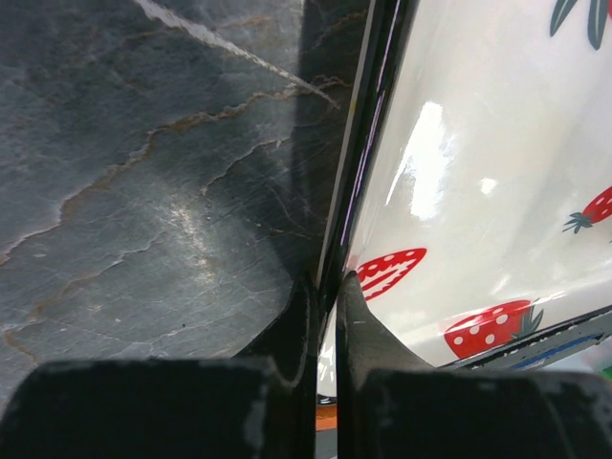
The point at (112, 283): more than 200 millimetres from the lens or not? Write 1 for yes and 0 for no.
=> 0
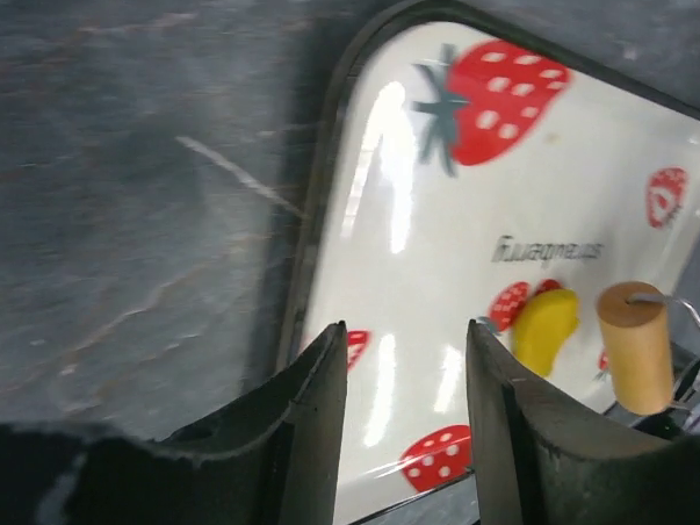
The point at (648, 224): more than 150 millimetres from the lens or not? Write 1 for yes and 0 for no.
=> 1
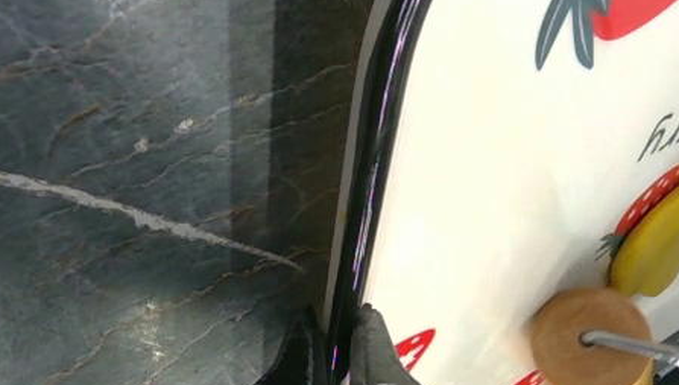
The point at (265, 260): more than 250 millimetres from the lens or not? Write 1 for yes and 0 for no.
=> 0
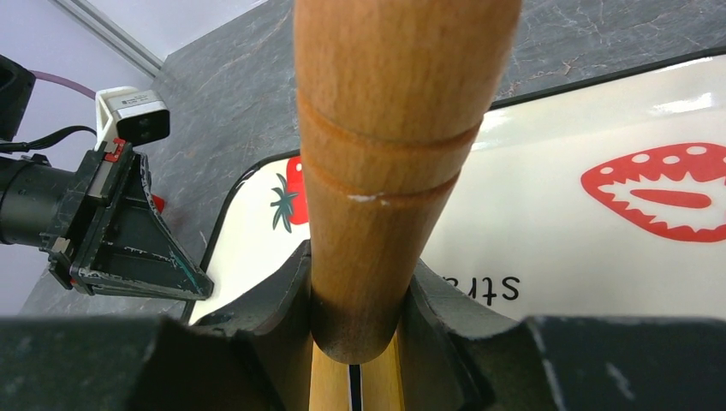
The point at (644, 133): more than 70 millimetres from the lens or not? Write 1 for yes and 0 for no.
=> 1
